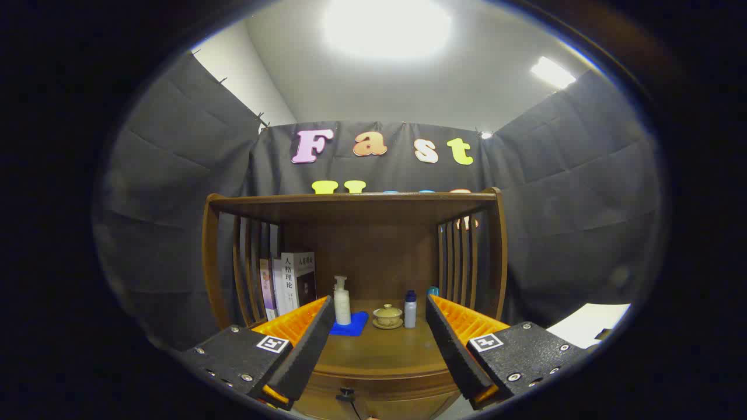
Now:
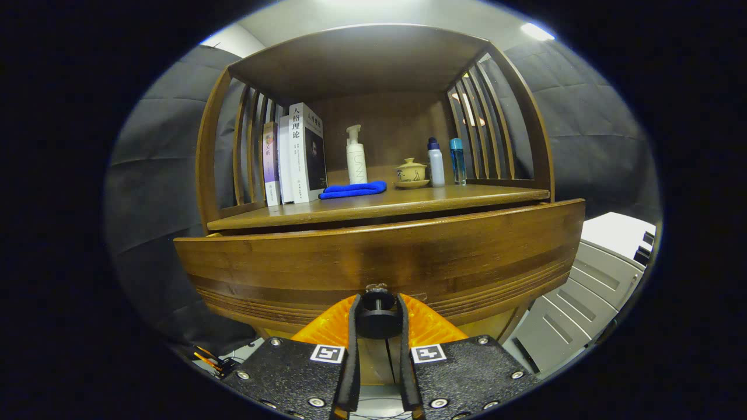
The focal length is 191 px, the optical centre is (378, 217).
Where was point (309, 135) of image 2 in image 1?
[300, 281]
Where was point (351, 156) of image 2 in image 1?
[337, 302]
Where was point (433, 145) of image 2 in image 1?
[410, 298]
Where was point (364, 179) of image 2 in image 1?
[347, 319]
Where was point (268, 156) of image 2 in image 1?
[266, 290]
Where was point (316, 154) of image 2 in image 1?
[307, 292]
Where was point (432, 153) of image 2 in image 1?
[408, 305]
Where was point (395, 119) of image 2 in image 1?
[383, 256]
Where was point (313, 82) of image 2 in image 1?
[305, 218]
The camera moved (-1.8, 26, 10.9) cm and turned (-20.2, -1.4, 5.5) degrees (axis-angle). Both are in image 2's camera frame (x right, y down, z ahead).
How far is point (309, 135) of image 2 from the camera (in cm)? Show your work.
In image 1: (300, 281)
Lens distortion: too large to triangulate
Estimated depth ≈ 38.7 cm
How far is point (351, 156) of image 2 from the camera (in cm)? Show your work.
In image 1: (337, 302)
Lens distortion: too large to triangulate
Estimated depth ≈ 42.9 cm
